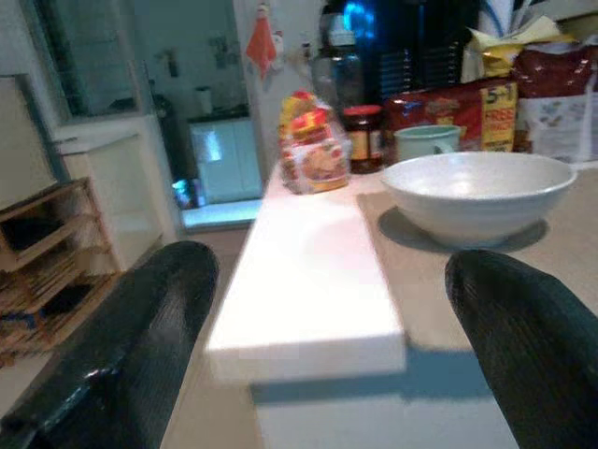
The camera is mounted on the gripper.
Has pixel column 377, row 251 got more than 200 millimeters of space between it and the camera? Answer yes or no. Yes.
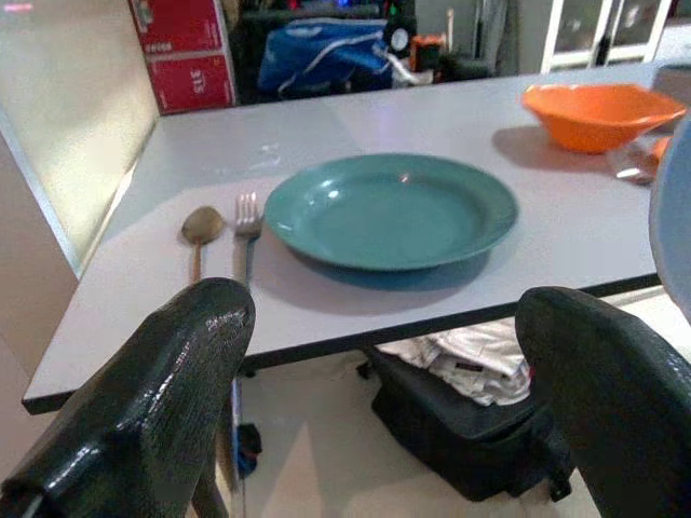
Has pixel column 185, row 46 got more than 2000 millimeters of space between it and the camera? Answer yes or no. No.
